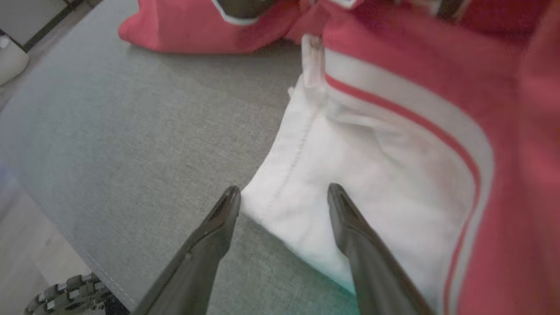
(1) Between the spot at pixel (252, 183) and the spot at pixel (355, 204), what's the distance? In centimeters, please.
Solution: 5.2 cm.
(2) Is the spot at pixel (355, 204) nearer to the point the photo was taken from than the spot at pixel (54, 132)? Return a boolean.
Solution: True
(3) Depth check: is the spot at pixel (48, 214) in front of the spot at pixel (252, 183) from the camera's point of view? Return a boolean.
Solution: False
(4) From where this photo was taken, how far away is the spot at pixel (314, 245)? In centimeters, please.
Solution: 9.3 cm.
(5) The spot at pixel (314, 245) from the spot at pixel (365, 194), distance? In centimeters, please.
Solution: 3.2 cm.
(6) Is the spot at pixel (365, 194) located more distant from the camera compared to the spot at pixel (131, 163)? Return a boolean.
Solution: False
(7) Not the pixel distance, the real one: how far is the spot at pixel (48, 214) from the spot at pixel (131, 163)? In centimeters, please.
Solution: 10.0 cm.
